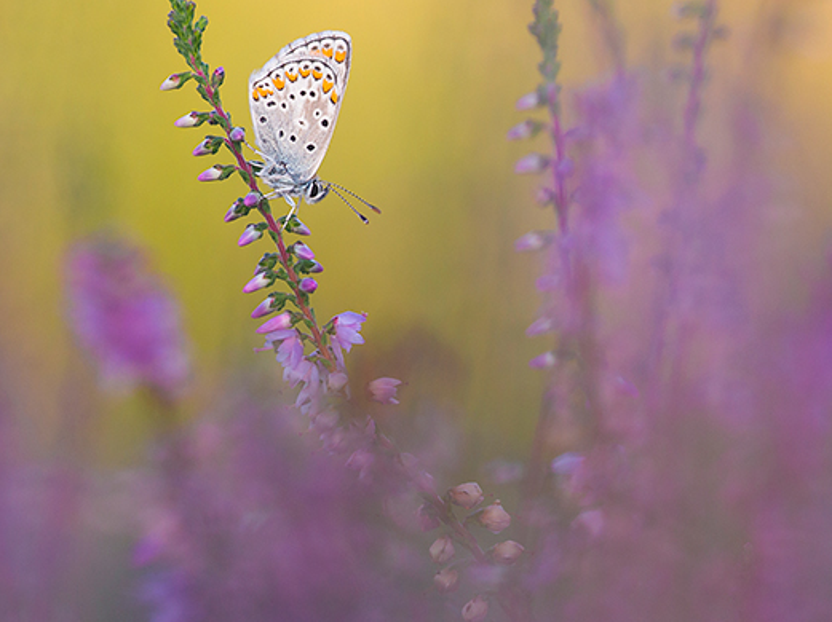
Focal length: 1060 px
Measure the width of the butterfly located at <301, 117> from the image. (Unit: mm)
9 millimeters
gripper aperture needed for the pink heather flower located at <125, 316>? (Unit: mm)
10 millimeters
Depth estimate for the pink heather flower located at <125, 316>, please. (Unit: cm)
10.9 centimeters
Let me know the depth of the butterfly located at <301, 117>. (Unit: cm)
10.8 centimeters
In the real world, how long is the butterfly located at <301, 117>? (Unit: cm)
1.9 centimeters
